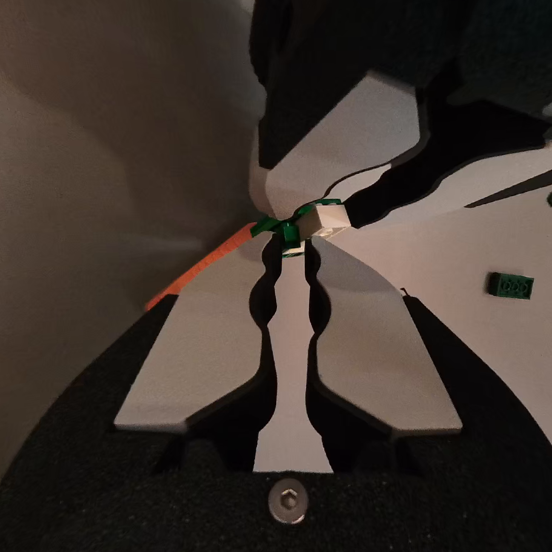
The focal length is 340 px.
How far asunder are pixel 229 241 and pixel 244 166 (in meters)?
0.042

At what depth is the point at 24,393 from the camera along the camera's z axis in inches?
6.84

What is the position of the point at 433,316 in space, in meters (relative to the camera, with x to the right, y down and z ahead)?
(0.041, 0.010, 0.086)

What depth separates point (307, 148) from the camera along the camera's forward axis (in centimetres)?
8.2

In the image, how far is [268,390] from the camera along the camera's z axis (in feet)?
0.248

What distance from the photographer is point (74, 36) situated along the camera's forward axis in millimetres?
155

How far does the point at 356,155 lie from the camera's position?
3.35 inches

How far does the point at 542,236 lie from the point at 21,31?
33.1cm

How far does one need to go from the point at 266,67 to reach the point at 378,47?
3.9 cm

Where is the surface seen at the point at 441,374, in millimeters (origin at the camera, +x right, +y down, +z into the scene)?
(35, 21, 72)

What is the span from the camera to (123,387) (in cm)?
7.2

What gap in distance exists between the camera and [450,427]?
63 mm

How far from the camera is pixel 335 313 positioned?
0.291 feet

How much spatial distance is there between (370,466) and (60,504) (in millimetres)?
48

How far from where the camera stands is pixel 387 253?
8.41 inches

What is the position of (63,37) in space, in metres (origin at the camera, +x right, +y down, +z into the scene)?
(-0.094, -0.107, 0.155)

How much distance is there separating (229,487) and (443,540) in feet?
0.099
